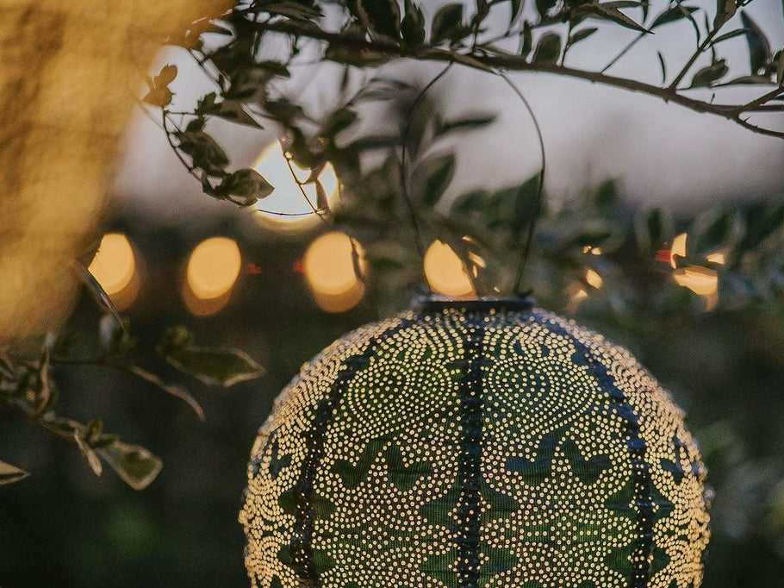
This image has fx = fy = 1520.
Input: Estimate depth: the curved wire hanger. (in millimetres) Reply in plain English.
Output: The curved wire hanger lies at roughly 1058 millimetres from the camera.
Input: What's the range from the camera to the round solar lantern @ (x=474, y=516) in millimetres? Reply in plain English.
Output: Relative to the camera, the round solar lantern @ (x=474, y=516) sits at a depth of 917 millimetres.
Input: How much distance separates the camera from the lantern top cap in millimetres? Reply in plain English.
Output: From the look of it, the lantern top cap is 995 millimetres from the camera.
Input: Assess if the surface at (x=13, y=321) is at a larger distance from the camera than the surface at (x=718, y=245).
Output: No.
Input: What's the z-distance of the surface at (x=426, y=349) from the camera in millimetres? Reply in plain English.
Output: The estimated depth of the surface at (x=426, y=349) from the camera is 948 millimetres.
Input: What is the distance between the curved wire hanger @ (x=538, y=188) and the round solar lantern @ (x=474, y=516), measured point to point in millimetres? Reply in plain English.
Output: In the real scene, the curved wire hanger @ (x=538, y=188) and the round solar lantern @ (x=474, y=516) are separated by 267 millimetres, point to point.
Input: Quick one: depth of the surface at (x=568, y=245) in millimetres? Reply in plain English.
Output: The camera sees the surface at (x=568, y=245) at a depth of 1347 millimetres.
